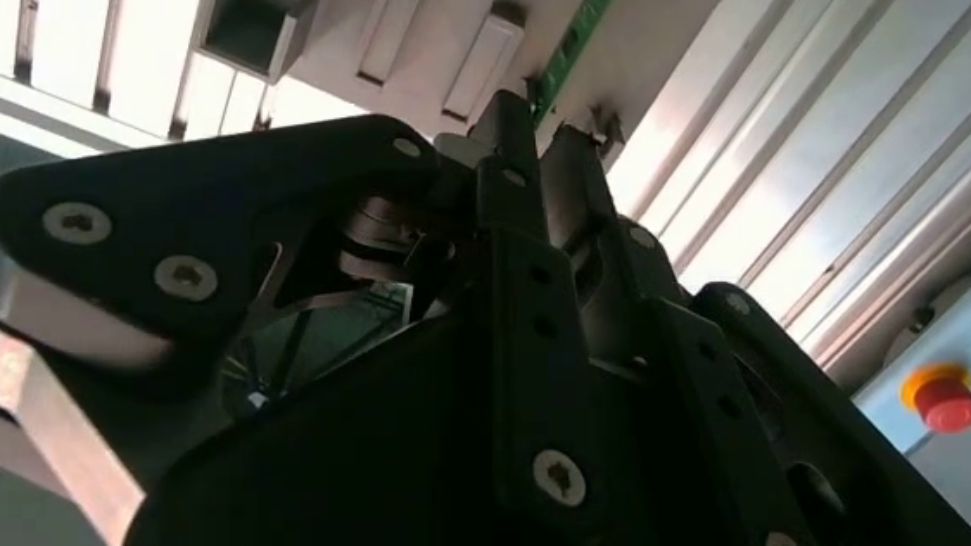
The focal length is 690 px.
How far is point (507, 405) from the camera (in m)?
0.07
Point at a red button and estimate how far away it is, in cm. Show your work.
Pixel: (951, 410)
Edges: (927, 383), (967, 428)
Apparent size = √((967 − 927)² + (428 − 383)²) = 60 px
Actual size ≈ 3.0 cm
Distance from the camera = focal length × actual size ÷ apparent size = 690 × 3.0 ÷ 60 = 34.5 cm
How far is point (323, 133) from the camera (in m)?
0.11
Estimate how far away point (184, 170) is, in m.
0.09
